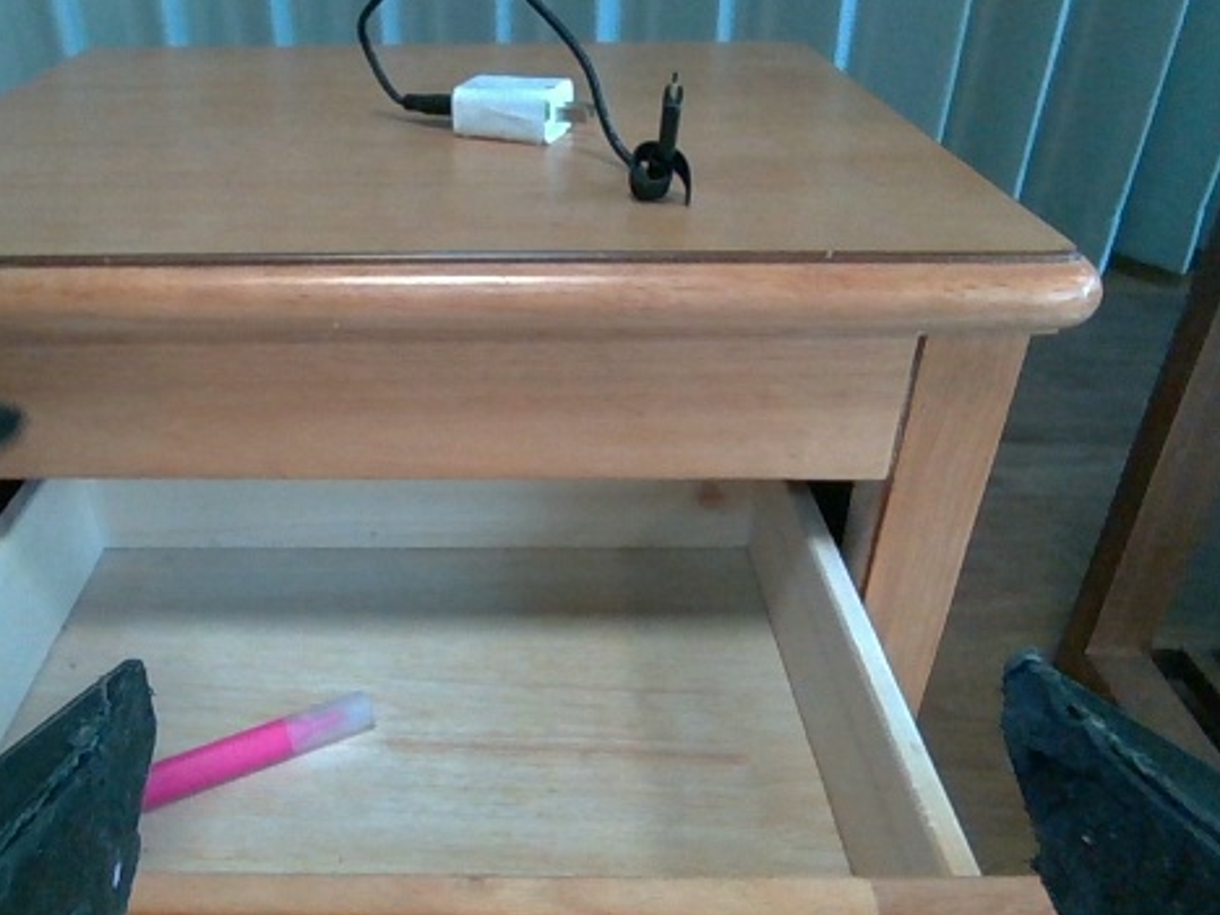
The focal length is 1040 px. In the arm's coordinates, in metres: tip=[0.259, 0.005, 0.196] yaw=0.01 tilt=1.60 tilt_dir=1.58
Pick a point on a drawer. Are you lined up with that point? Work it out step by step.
Drawer: pixel (426, 898)
Spot straight below the gripper: below the picture
Offset right in the picture ~ -0.024 m
Offset up in the picture ~ 0.089 m
Picture right, in the arm's axes = (cos(yaw), sin(yaw)) = (cos(0.01), sin(0.01)) = (1.000, 0.010)
Picture up, in the arm's axes = (-sin(yaw), cos(yaw)) = (-0.010, 1.000)
Move = offset right * picture right + offset up * picture up = -0.024 * (1.000, 0.010) + 0.089 * (-0.010, 1.000) = (-0.025, 0.089) m
New position = tip + move = (0.259, 0.005) + (-0.025, 0.089) = (0.234, 0.094) m
Distance to move = sqrt((-0.025)**2 + 0.089**2) = 0.092 m
Lined up (within 0.02 m)? 0.092 >= 0.02, so no
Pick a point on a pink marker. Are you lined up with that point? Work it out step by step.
Pink marker: pixel (254, 752)
Spot straight below the gripper: below the picture
Offset right in the picture ~ -0.105 m
Offset up in the picture ~ 0.233 m
Picture right, in the arm's axes = (cos(yaw), sin(yaw)) = (cos(0.01), sin(0.01)) = (1.000, 0.010)
Picture up, in the arm's axes = (-sin(yaw), cos(yaw)) = (-0.010, 1.000)
Move = offset right * picture right + offset up * picture up = -0.105 * (1.000, 0.010) + 0.233 * (-0.010, 1.000) = (-0.107, 0.232) m
New position = tip + move = (0.259, 0.005) + (-0.107, 0.232) = (0.152, 0.237) m
Distance to move = sqrt((-0.107)**2 + 0.232**2) = 0.255 m
Lined up (within 0.02 m)? 0.255 >= 0.02, so no
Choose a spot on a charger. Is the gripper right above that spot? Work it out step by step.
Charger: pixel (514, 108)
Spot straight below the gripper: below the picture
Offset right in the picture ~ 0.009 m
Offset up in the picture ~ 0.402 m
Picture right, in the arm's axes = (cos(yaw), sin(yaw)) = (cos(0.01), sin(0.01)) = (1.000, 0.010)
Picture up, in the arm's axes = (-sin(yaw), cos(yaw)) = (-0.010, 1.000)
Move = offset right * picture right + offset up * picture up = 0.009 * (1.000, 0.010) + 0.402 * (-0.010, 1.000) = (0.005, 0.402) m
New position = tip + move = (0.259, 0.005) + (0.005, 0.402) = (0.264, 0.407) m
Distance to move = sqrt(0.005**2 + 0.402**2) = 0.402 m
Lined up (within 0.02 m)? 0.402 >= 0.02, so no
